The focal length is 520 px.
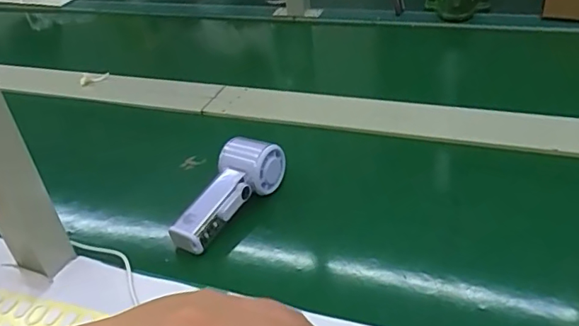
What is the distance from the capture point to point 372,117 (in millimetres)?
758

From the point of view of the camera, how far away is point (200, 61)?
5.000ft

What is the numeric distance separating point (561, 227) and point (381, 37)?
54.2cm

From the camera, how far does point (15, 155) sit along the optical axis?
0.441 m

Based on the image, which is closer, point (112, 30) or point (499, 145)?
point (499, 145)

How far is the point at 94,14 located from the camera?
1.346 meters

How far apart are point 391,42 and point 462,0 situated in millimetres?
168

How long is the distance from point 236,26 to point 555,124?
88.5 cm

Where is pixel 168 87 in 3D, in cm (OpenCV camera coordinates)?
(-20.2, -12.6, 87.0)

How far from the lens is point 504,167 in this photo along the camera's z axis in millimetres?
690

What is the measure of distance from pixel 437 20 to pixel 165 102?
555 mm

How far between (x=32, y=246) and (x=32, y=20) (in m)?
1.101

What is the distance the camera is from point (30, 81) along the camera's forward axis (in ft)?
3.059

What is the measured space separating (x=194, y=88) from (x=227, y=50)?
25.51 inches

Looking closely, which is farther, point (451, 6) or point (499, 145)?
point (451, 6)

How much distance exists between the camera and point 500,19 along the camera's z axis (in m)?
0.977

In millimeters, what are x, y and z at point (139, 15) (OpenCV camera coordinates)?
(-382, -374, 1327)

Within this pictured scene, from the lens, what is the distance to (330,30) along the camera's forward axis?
112.9 cm

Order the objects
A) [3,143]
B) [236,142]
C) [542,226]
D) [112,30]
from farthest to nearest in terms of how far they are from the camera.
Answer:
[112,30] → [542,226] → [236,142] → [3,143]

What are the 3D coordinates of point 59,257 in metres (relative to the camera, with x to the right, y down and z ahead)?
(-0.232, 0.095, 0.525)

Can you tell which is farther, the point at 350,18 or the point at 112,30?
the point at 112,30

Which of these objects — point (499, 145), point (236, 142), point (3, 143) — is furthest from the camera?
point (499, 145)

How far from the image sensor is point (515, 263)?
2.543ft
